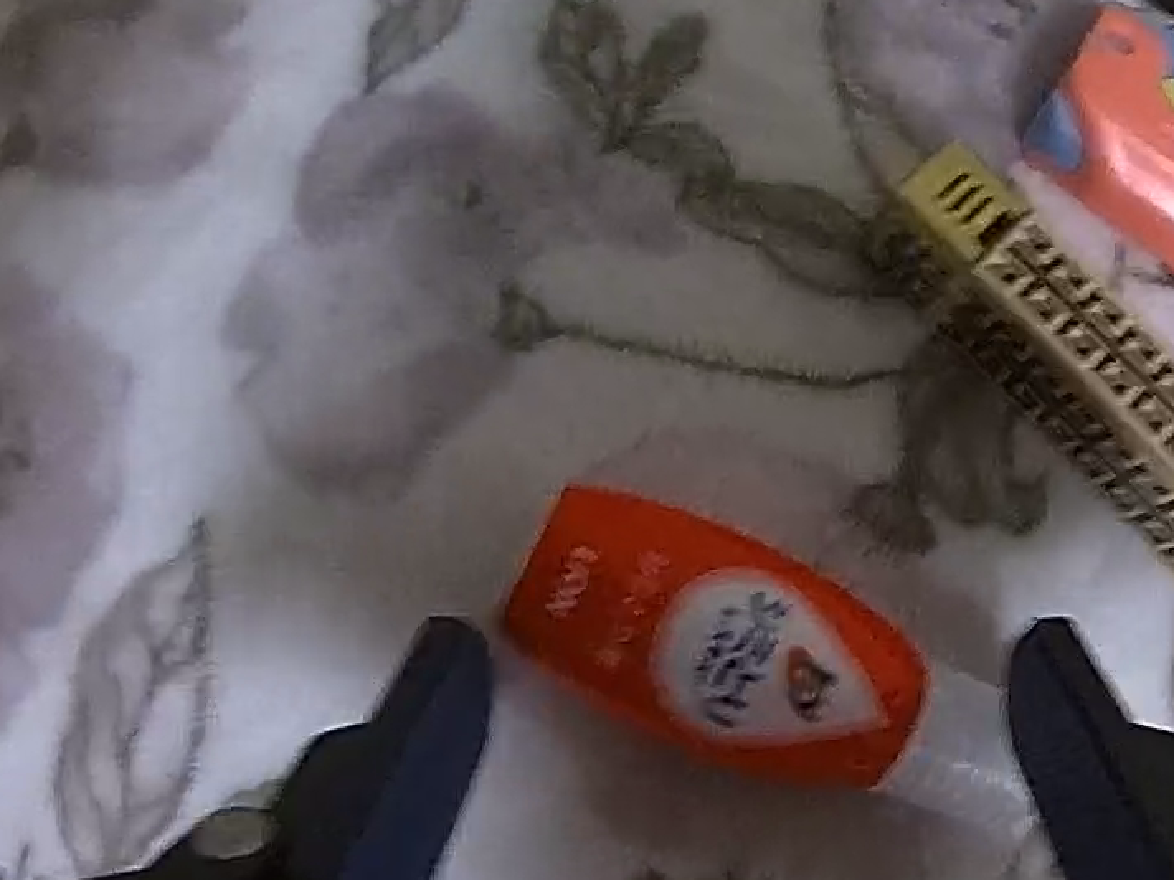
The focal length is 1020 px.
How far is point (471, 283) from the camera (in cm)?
15.0
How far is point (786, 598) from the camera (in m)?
0.12
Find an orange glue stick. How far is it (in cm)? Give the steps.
Position in the image: (697, 631)
Edges: (738, 769), (829, 582)
Span in the image = √((829 − 738)² + (769 − 582)²) = 208 px
Real span ≈ 2.6 cm
Depth = focal length × real span ÷ span in the image = 1020 × 2.6 ÷ 208 = 12.8 cm
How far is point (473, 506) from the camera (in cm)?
13.9
